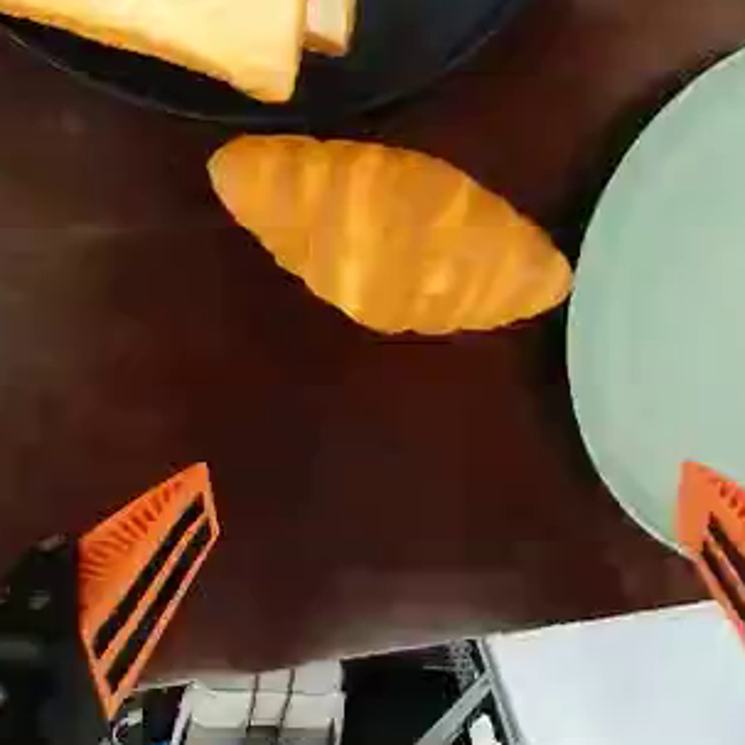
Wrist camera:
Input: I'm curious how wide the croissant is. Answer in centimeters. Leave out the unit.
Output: 6
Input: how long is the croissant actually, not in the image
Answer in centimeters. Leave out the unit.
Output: 12
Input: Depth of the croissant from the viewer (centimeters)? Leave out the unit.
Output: 20
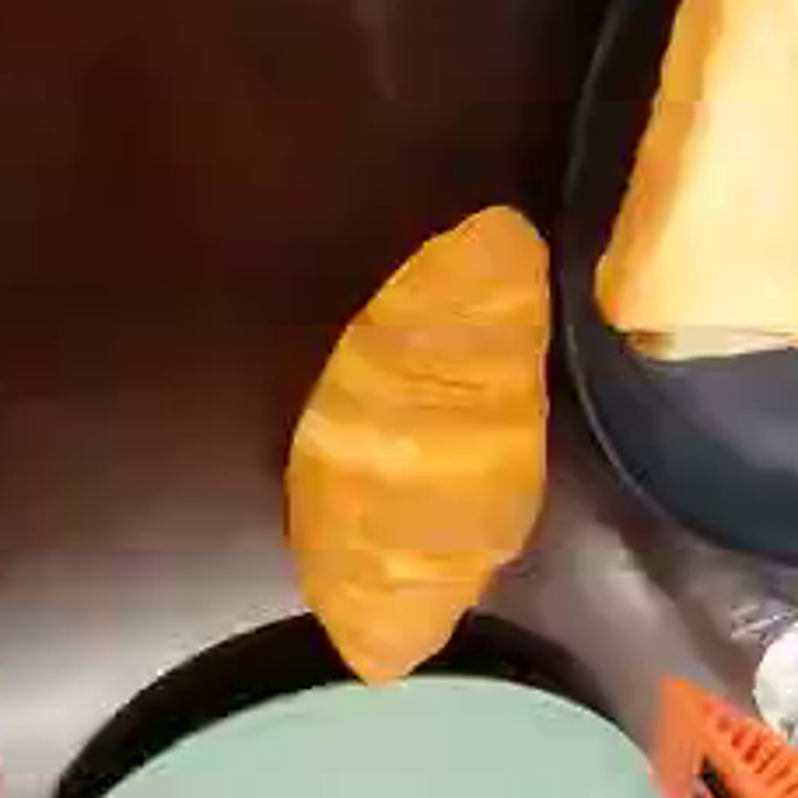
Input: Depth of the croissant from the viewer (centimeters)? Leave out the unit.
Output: 21
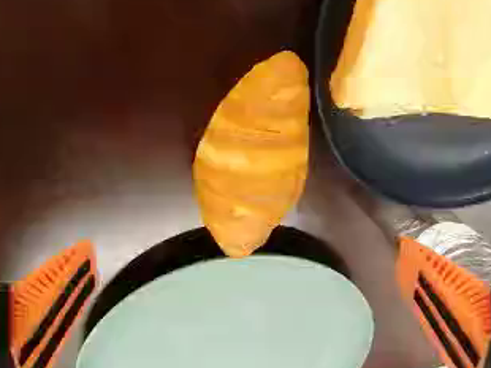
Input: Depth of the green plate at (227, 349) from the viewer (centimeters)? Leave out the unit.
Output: 34
